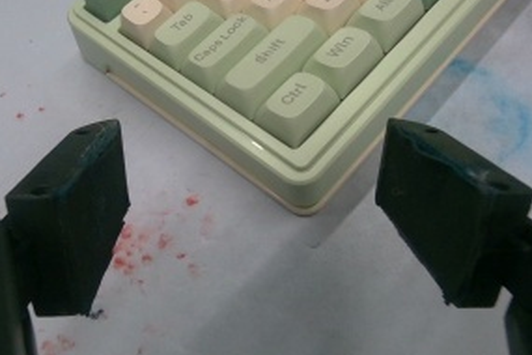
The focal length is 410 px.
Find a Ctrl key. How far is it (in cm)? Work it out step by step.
Pixel: (290, 114)
Edge pixels: (272, 133), (322, 83)
Apparent span = √((322 − 272)² + (133 − 83)²) = 71 px
True span ≈ 2.2 cm
Depth = focal length × true span / apparent span = 410 × 2.2 / 71 = 12.7 cm
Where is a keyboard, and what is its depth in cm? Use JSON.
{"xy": [279, 47], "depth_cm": 13.7}
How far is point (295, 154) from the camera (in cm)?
12.4
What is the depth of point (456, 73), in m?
0.149
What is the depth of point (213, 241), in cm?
14.1
